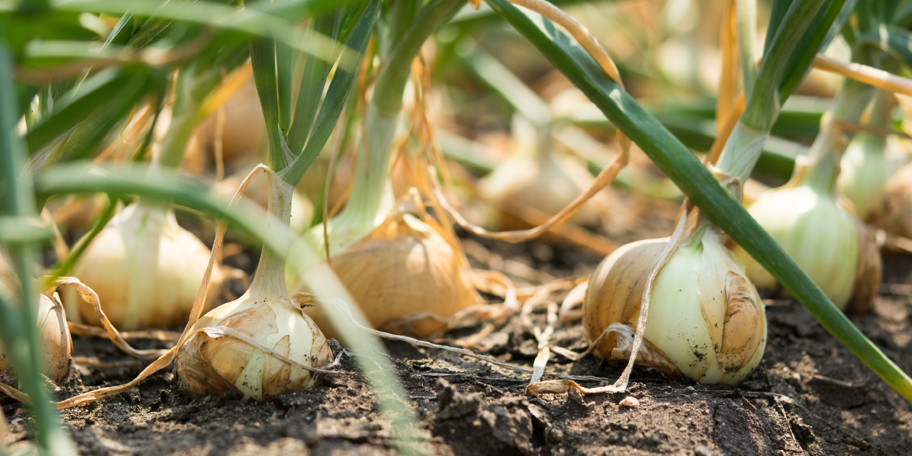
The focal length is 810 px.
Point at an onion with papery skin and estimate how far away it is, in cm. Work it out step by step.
Position in the image: (259, 327)
Edge pixels: (230, 393), (290, 187)
Span in pixels = sqrt((290 - 230)^2 + (393 - 187)^2) = 215 px
Actual span ≈ 9.5 cm
Distance = focal length * actual span / span in pixels = 810 * 9.5 / 215 = 35.8 cm
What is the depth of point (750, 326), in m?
0.401
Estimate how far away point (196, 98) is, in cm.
50.5
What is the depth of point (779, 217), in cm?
51.6
